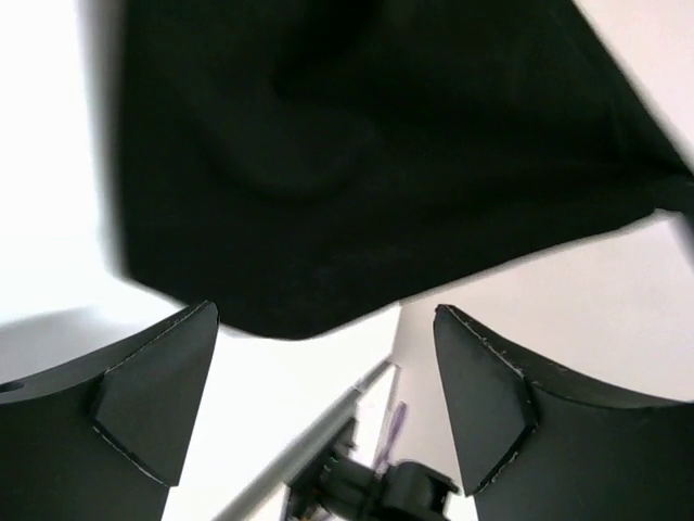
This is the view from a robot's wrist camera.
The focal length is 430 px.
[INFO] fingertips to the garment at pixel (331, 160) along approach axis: 12.1 cm
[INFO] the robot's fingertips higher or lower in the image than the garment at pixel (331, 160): lower
